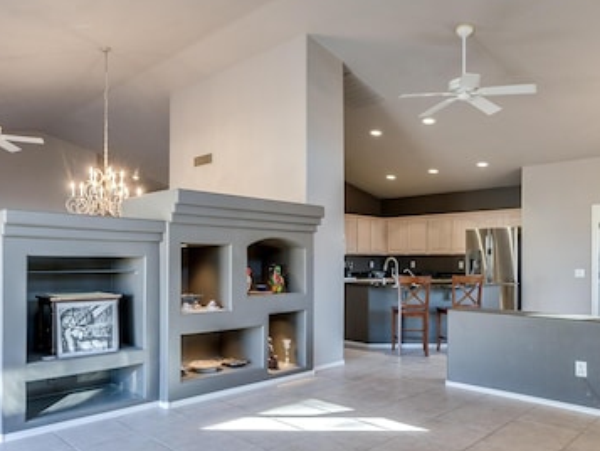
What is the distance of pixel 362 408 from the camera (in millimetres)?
4069

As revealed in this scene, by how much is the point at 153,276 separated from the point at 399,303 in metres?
3.55

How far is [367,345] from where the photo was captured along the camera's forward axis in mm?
7036

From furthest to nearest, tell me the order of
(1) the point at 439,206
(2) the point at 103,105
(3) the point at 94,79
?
(1) the point at 439,206 → (2) the point at 103,105 → (3) the point at 94,79

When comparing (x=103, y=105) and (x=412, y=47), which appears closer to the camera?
(x=412, y=47)

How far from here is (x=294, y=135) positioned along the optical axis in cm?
566

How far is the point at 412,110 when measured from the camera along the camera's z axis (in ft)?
22.9

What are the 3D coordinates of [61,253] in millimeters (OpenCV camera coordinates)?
(-1691, 202, 3565)

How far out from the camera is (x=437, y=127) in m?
7.47

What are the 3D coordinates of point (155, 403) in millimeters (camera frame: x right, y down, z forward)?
(-1190, 1464, 4082)

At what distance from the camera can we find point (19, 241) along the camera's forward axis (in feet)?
11.1

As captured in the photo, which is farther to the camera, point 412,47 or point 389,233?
point 389,233

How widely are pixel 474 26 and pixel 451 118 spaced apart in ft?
7.40

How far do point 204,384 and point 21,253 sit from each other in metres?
1.84

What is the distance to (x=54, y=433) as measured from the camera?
135 inches

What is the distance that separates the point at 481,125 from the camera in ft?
23.8

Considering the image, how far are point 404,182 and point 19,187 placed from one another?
7.39m

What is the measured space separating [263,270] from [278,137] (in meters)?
1.52

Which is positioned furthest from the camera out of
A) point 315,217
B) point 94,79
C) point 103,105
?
point 103,105

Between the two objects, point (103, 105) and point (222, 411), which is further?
point (103, 105)

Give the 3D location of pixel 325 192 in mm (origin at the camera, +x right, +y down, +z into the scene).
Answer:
(281, -356, 5747)

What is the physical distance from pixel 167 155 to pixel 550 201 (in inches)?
268

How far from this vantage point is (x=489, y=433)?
3461 mm
